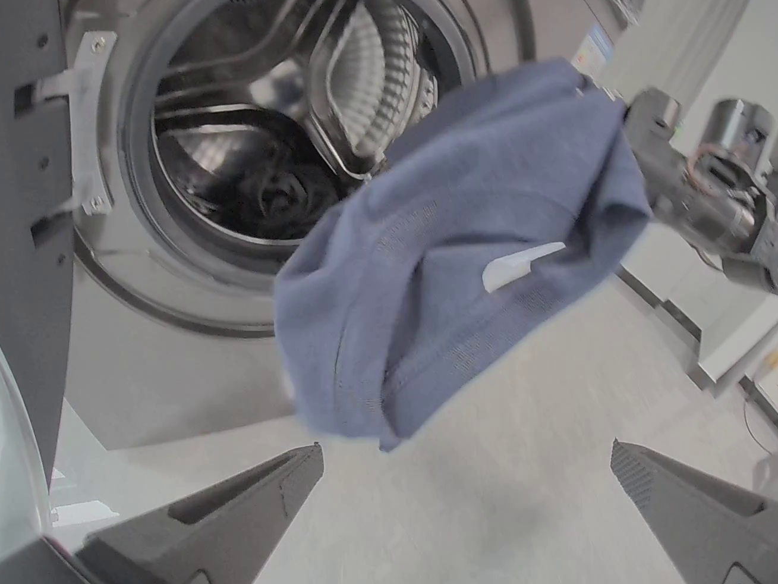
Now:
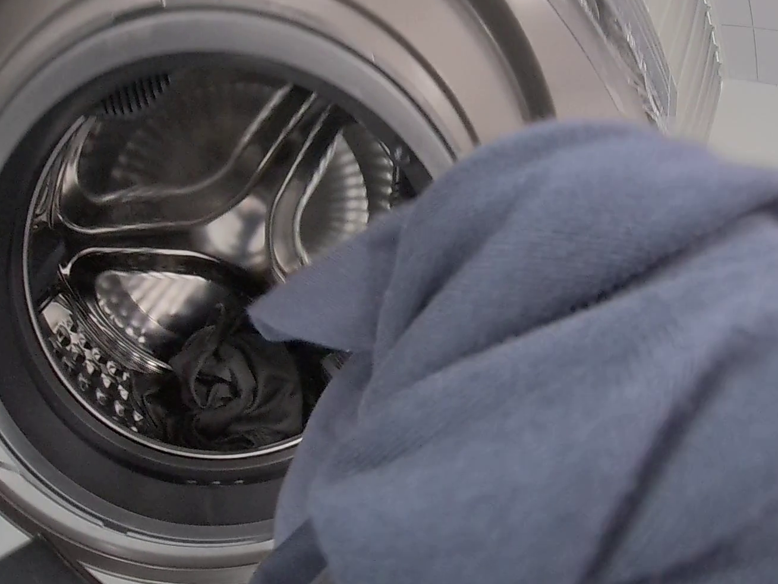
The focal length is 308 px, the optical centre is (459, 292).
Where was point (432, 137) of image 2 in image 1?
[444, 13]
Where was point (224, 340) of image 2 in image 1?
[279, 168]
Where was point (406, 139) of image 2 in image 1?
[428, 13]
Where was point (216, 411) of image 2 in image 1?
[276, 218]
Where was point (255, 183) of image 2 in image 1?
[293, 49]
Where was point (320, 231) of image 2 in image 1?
[347, 84]
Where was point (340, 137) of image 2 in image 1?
[361, 5]
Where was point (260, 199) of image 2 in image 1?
[296, 62]
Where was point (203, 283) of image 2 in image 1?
[249, 132]
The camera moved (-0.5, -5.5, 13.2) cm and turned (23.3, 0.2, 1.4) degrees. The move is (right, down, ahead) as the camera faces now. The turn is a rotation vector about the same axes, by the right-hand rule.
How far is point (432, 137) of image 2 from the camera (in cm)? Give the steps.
Same point in image 1: (444, 13)
Lens distortion: too large to triangulate
Depth ≈ 13.6 cm
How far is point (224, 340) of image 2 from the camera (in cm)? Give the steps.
Same point in image 1: (279, 168)
Lens distortion: too large to triangulate
Depth ≈ 27.3 cm
